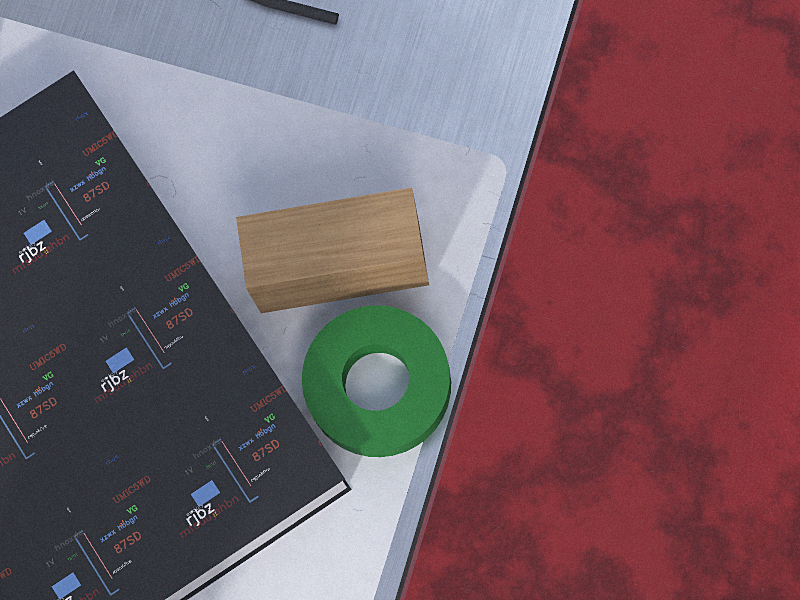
> So how far away from us is the block at (x=332, y=250) in this picture (meters)? Just the number.
0.908
> So how far away from us is the spot at pixel (x=117, y=261) in this picture (meters)? Just the number.
0.930
> So how far away from us is the spot at pixel (x=698, y=187) in this picture (meters)? Just the number.
1.673
> So how far away from us is the spot at pixel (x=295, y=219) in this picture (meters)? Just the number.
0.913
> So how far away from us is the spot at pixel (x=485, y=345) in this picture (meters)? Just the number.
1.652
> So how far away from us is the spot at pixel (x=379, y=455) in this picture (meters)? Just the number.
0.931
> Tell me: the spot at pixel (x=640, y=529) or the spot at pixel (x=150, y=324), which is nearer the camera?
spot at pixel (x=150, y=324)
> Now find how far the block at (x=332, y=250) is from the spot at pixel (x=379, y=455). In meters, please. Just the number.
0.102
